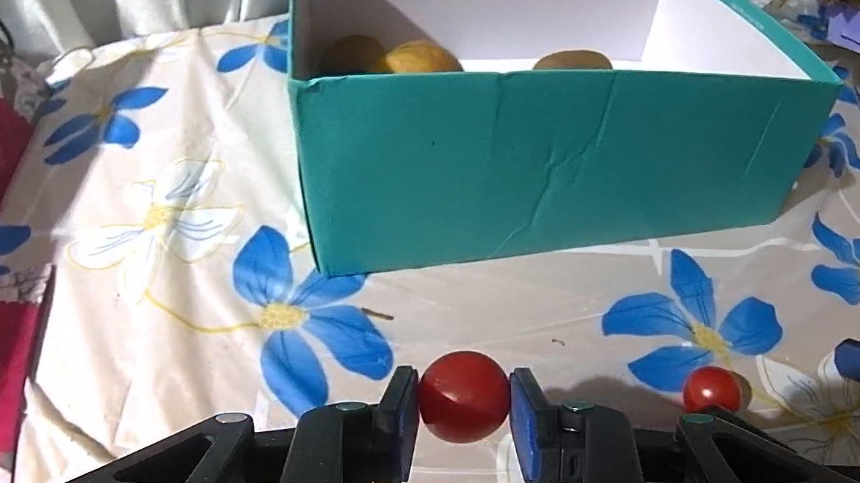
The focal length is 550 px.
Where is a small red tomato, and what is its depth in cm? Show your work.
Location: (464, 392)
Opposite edges: (463, 351), (463, 442)
Size in pixels = 442 - 351 = 91 px
Real size ≈ 2.4 cm
Distance from the camera = focal length × real size / size in pixels = 550 × 2.4 / 91 = 14.5 cm
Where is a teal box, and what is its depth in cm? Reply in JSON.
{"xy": [493, 158], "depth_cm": 22.4}
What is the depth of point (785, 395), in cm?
23.0
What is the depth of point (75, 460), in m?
0.180
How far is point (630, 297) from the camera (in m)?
0.267
